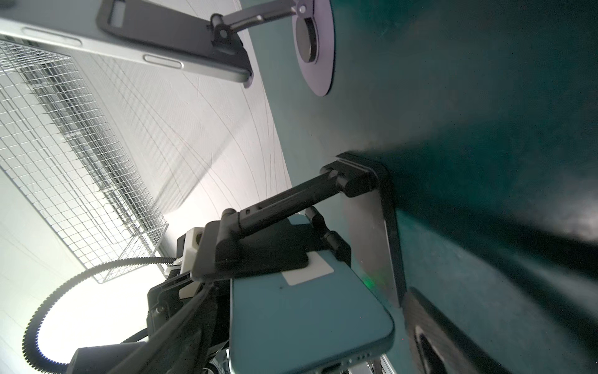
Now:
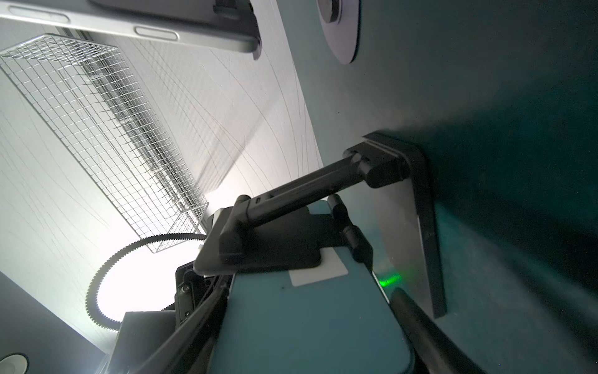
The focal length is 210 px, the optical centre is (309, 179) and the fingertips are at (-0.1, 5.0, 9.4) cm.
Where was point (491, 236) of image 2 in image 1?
[435, 228]
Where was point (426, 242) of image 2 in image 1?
[391, 240]
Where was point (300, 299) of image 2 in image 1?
[295, 296]
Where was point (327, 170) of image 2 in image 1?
[308, 184]
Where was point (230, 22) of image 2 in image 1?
[226, 56]
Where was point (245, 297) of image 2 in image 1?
[245, 298]
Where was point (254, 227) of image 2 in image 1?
[246, 236]
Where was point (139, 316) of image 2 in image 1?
[96, 350]
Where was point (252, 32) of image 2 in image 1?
[245, 66]
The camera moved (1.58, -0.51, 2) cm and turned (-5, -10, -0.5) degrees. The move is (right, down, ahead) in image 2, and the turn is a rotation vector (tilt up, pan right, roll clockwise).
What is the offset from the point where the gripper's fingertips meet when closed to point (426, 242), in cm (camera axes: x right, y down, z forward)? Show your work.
Match in image 1: (391, 240)
Lens distortion: small, but non-square pixels can throw off triangulation
Estimated depth ~ 11.9 cm
Right of the camera ~ 6.6 cm
Down from the camera ~ 3.3 cm
From the fingertips = (right, down, depth) - fingertips = (6.6, 3.3, 11.9) - (-0.1, 5.0, 9.4) = (6.7, -1.7, 2.5) cm
Is that point where the fingertips would close? no
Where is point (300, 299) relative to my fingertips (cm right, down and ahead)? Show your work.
Match in image 1: (295, 296)
Lens distortion: small
Without the rotation = (295, 296) rotated by (5, 10, 0.5) degrees = (331, 273)
Parallax in x = 331 - 300 = 31 px
Pixels from centre = 331 - 309 = 22 px
Depth = (focal length * move right - pixels from centre * move ahead) / parallax = (210 * 1.58 - 22 * 2) / 31 = (331.8 - 44) / 31 = 287.8 / 31 = 9.3 cm
Right of the camera ~ -0.4 cm
Down from the camera ~ 4.9 cm
From the fingertips = (right, down, depth) - fingertips = (-0.4, 4.9, 9.3) - (-0.1, 5.0, 9.4) = (-0.3, -0.1, -0.1) cm
Is that point where the fingertips would close? yes
